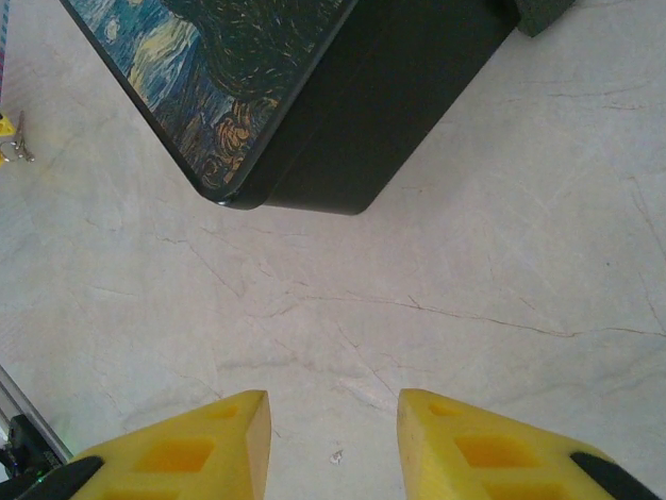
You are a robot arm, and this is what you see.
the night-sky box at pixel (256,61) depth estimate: 124 millimetres
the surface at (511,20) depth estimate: 156 millimetres
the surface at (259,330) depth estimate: 242 millimetres
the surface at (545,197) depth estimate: 159 millimetres
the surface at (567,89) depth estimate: 154 millimetres
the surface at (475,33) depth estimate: 147 millimetres
